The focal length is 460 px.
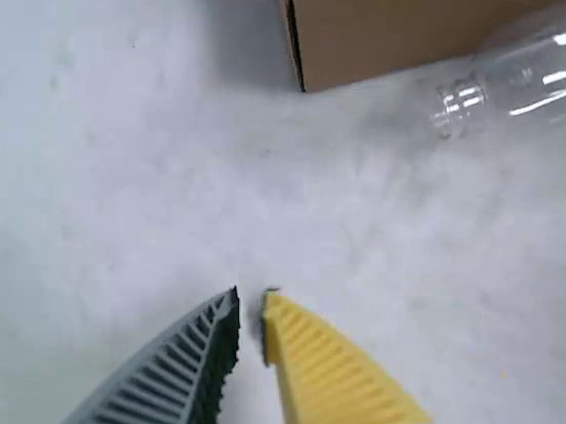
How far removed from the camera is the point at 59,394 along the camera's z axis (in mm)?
159

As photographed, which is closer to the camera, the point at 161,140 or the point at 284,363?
the point at 284,363

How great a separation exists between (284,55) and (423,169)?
0.07 m

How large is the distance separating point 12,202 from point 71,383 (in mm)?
78

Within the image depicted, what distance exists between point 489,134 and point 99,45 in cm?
16.6

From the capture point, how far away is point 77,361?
0.16 meters

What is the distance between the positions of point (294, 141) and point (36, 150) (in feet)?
0.36

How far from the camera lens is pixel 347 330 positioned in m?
0.15

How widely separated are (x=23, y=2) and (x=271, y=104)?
14.2 cm

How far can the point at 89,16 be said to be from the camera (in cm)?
21.2

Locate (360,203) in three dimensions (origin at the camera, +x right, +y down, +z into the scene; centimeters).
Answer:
(2.8, -0.3, 16.6)

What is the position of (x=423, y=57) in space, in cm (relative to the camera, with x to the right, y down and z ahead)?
(5.2, -5.7, 17.3)

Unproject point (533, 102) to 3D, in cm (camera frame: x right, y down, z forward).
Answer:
(8.9, -3.9, 16.8)

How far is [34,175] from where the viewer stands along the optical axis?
0.621 feet

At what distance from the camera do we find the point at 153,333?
0.16 metres

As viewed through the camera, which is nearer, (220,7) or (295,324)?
(295,324)

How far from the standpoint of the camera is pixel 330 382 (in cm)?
9.6

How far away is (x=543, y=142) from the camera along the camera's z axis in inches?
6.43

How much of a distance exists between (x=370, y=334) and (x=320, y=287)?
0.02m

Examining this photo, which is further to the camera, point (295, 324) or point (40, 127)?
point (40, 127)

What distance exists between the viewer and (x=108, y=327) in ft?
0.54
